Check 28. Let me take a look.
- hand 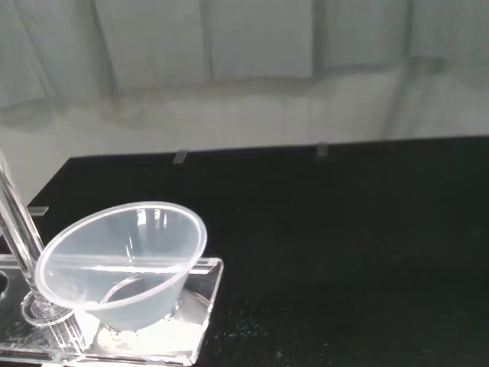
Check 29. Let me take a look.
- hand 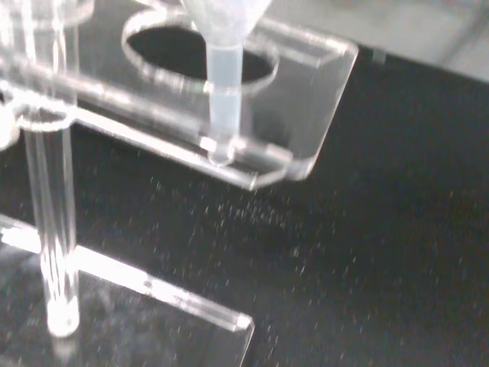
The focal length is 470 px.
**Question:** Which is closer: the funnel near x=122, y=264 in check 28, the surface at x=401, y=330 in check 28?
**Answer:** The funnel near x=122, y=264 in check 28

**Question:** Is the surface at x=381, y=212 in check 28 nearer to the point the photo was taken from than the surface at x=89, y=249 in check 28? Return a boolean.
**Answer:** False

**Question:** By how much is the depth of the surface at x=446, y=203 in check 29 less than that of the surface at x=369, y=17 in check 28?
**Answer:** 0.56 m

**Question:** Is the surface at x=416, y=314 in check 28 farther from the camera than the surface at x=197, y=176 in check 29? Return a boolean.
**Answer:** True

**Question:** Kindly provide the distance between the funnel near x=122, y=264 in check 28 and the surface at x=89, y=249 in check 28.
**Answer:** 0.02 m

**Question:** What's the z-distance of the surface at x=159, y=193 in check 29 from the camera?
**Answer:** 0.36 m

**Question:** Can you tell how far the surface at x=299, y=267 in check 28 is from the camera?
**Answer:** 0.55 m

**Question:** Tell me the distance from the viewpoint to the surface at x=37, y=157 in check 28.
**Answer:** 1.27 m

